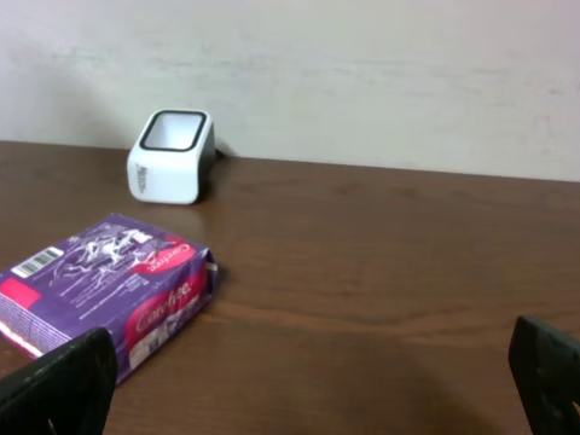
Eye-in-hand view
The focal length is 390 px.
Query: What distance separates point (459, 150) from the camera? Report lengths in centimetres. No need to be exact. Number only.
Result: 57
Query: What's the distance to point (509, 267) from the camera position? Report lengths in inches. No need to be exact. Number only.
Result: 15
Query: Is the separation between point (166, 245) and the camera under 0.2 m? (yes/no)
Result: no
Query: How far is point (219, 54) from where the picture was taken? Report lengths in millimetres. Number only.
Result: 552
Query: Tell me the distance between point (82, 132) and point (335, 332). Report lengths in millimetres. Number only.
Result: 552
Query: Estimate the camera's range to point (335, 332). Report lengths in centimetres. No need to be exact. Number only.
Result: 31
